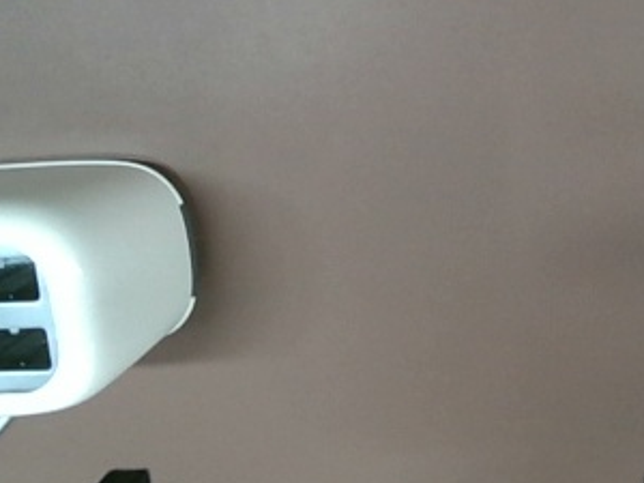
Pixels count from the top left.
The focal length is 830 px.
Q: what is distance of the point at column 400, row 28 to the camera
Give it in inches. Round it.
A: 22 inches
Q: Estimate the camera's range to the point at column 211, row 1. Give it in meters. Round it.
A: 0.59 meters
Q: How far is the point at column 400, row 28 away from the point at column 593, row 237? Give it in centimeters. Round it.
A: 20 centimeters
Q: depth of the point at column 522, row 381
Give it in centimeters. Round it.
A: 61 centimeters
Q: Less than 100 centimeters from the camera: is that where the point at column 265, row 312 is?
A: Yes
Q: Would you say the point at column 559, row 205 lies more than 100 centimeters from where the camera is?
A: No
